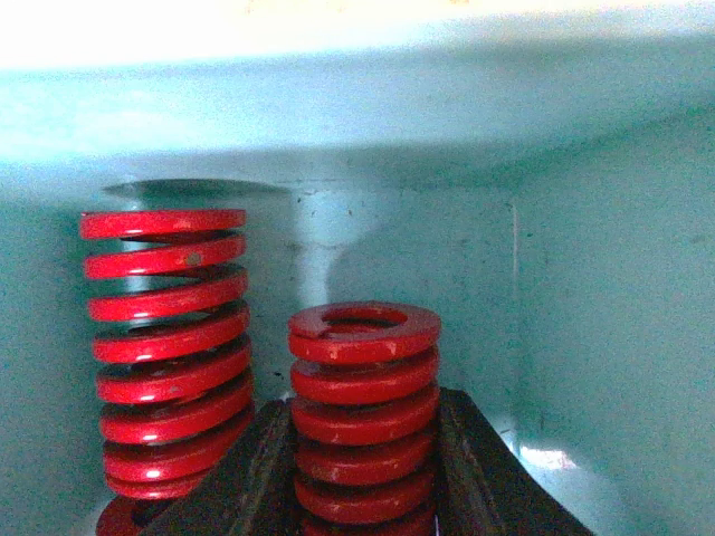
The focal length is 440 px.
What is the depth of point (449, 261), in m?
0.10
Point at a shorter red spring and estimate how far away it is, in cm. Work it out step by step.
Pixel: (363, 414)
Opposite edges: (293, 418), (435, 418)
Span in pixels = 435 − 293 = 142 px
Physical span ≈ 2.6 cm
Depth = focal length × physical span / span in pixels = 440 × 2.6 / 142 = 8.1 cm
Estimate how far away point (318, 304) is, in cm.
10.4
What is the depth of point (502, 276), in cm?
10.3
